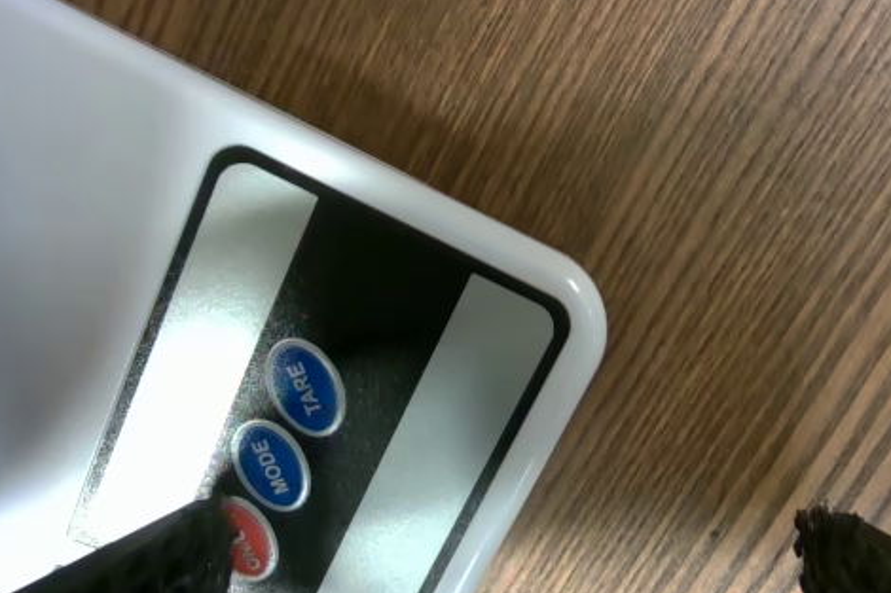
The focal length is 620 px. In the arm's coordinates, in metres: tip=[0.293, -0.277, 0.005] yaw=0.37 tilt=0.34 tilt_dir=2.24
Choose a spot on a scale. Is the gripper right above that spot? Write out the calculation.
Scale: pixel (247, 323)
Where the gripper would land: (536, 494)
Gap right in the picture ≈ -0.040 m
Gap up in the picture ≈ 0.034 m
Picture right, in the arm's axes = (cos(yaw), sin(yaw)) = (cos(0.37), sin(0.37)) = (0.932, 0.362)
Picture up, in the arm's axes = (-sin(yaw), cos(yaw)) = (-0.362, 0.932)
Move = gap right × picture right + gap up × picture up = -0.040 × (0.932, 0.362) + 0.034 × (-0.362, 0.932) = (-0.050, 0.017) m
Target = tip + move = (0.293, -0.277) + (-0.050, 0.017) = (0.243, -0.260) m
Length of the move = √((-0.050)² + 0.017²) = 0.053 m
Lined up (within 0.02 m)? 0.053 ≥ 0.02, so no
